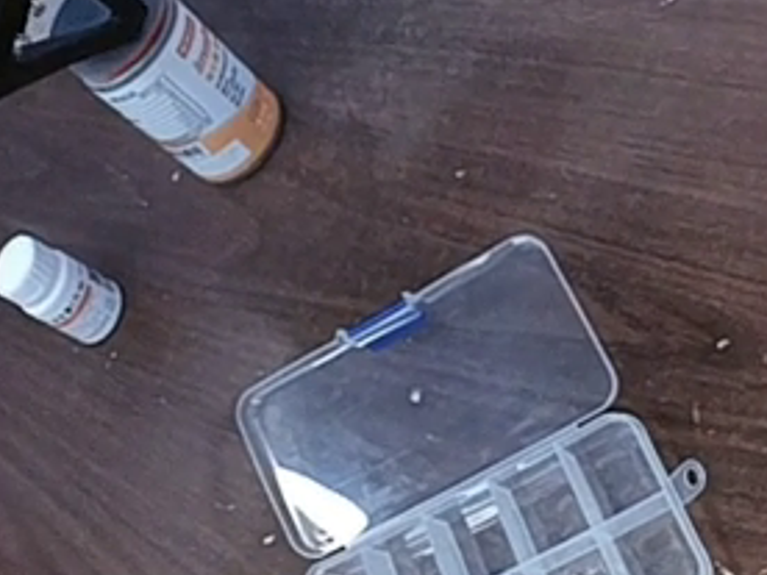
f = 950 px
<question>Hey, quick one: which is bigger in the real world, the small white bottle at (x=34, y=273) or the lid at (x=484, y=362)?</question>
<answer>lid</answer>
<question>Going by the image alone, is the lid at (x=484, y=362) on the right or the left of the small white bottle at (x=34, y=273)?</question>
<answer>right</answer>
<question>Which way in the image, up or down, should the robot move the lid at (x=484, y=362) to put it at the small white bottle at (x=34, y=273)?</question>
<answer>up</answer>
